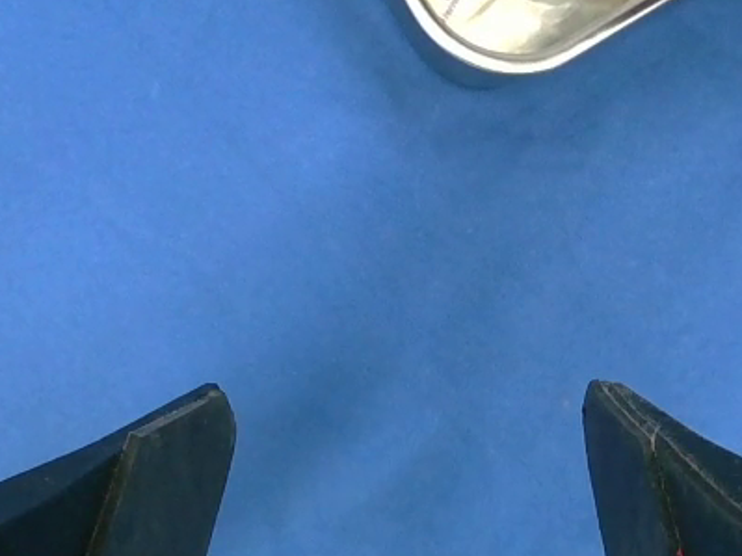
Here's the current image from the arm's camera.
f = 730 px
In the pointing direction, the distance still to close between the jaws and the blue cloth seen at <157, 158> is 9 cm.
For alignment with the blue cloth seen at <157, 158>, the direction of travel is left.
